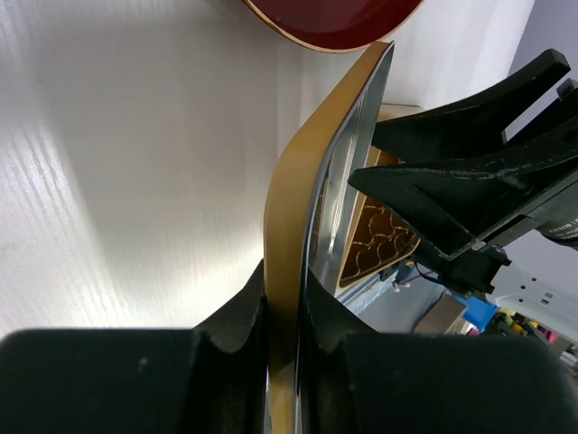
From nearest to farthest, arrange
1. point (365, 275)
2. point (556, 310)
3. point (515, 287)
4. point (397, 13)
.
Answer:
1. point (397, 13)
2. point (365, 275)
3. point (556, 310)
4. point (515, 287)

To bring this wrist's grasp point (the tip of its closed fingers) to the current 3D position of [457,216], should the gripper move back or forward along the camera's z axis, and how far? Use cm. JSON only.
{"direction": "forward", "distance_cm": 5.6}

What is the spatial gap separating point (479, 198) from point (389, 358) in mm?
191

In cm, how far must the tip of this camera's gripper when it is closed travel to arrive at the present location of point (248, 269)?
19.2

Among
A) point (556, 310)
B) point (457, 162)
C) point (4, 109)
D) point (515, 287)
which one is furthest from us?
point (515, 287)

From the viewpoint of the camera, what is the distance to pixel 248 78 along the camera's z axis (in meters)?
0.241

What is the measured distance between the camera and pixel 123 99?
0.191 metres

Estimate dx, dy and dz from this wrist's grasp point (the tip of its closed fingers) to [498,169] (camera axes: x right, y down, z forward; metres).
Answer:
(0.106, -0.043, 0.024)

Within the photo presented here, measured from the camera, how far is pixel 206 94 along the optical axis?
0.224 meters

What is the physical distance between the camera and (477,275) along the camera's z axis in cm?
52.0

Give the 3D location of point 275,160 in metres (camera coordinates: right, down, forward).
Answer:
(-0.012, -0.048, 0.295)

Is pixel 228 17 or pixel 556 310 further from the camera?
pixel 556 310

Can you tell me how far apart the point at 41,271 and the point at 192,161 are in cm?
11.0

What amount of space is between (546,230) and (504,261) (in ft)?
1.154

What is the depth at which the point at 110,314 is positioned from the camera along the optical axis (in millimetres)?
248

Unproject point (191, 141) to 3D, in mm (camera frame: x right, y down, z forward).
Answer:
(-65, -51, 231)

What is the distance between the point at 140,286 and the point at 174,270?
0.027 metres

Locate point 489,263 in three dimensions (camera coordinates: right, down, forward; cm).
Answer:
(29.5, 6.6, 52.1)

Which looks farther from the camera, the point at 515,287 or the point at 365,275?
the point at 515,287

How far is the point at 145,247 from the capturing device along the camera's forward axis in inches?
9.59

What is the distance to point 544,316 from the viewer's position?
0.462 meters

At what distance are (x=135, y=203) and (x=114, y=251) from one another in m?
0.035

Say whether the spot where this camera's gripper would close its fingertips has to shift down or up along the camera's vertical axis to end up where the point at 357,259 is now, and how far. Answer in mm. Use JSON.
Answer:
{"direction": "down", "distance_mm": 27}

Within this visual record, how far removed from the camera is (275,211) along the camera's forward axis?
0.095 m

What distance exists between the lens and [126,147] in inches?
8.03

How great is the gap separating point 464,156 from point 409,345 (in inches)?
9.62

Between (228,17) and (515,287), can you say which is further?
(515,287)
